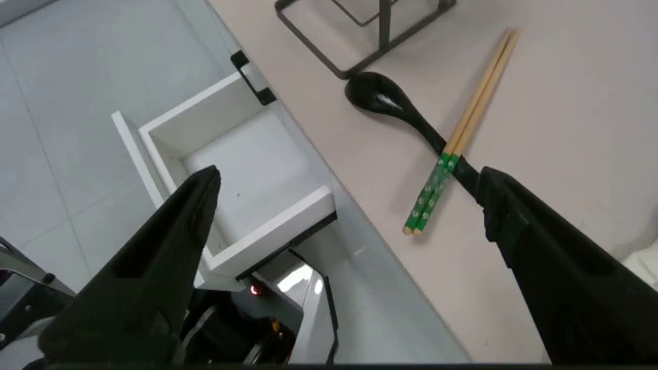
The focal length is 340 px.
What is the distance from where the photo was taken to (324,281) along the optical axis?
80.5cm

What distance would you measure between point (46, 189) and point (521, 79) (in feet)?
5.024

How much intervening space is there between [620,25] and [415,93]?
0.223 m

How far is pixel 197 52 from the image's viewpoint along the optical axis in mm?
1251

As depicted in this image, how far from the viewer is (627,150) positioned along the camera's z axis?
28.5cm

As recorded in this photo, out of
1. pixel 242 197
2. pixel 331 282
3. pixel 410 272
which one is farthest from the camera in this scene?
pixel 331 282

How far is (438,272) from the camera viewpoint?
0.262 m

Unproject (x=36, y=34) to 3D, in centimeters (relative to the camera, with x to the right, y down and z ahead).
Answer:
(-124.7, -65.1, 139.2)

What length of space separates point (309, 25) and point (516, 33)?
208 millimetres

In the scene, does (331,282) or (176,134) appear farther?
(331,282)

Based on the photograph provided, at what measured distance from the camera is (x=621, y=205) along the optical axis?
27.0 centimetres

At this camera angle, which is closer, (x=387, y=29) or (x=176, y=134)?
(x=387, y=29)

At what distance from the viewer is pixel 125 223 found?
113.8 cm

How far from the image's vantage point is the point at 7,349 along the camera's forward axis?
1.092 ft

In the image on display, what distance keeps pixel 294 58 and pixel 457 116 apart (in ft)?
0.554

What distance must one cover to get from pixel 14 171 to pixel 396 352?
1525 mm

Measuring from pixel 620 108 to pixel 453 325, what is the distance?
9.91 inches

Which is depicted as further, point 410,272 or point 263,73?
point 263,73

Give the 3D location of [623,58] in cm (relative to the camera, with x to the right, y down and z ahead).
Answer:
(28.6, -12.4, 31.4)

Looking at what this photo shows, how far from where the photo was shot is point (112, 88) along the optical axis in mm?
1270

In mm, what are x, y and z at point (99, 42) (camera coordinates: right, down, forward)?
(-936, -588, 1333)

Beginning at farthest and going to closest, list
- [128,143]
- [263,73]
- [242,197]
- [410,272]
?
[242,197] > [128,143] > [263,73] > [410,272]

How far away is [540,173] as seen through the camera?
0.283 meters
